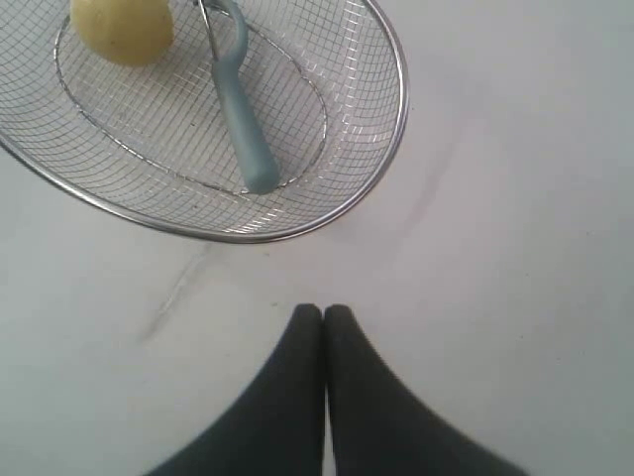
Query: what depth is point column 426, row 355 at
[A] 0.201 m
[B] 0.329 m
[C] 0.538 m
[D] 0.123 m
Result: [B]
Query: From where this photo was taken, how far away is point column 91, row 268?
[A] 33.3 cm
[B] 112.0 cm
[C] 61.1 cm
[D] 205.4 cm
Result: [A]
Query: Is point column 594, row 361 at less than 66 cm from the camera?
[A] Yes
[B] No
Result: [A]
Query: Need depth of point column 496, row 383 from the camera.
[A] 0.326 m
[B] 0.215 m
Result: [A]
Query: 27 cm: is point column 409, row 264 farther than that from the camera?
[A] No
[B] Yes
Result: [B]
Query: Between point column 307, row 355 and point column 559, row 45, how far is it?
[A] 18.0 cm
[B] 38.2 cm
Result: [B]
